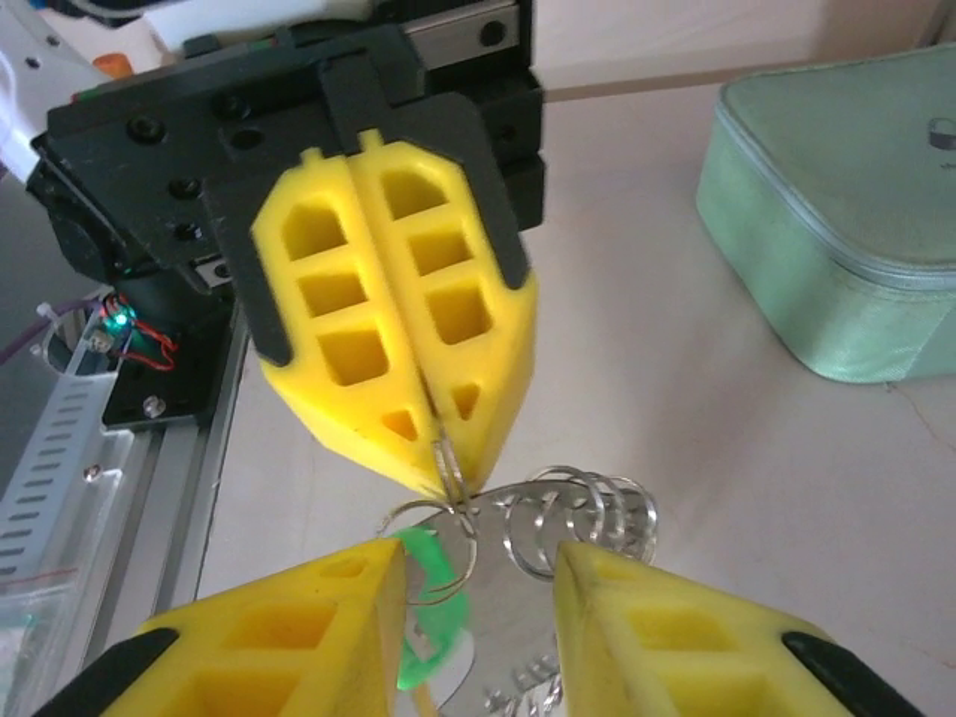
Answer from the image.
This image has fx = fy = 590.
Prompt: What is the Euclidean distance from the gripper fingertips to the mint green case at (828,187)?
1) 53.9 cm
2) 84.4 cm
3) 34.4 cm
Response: 3

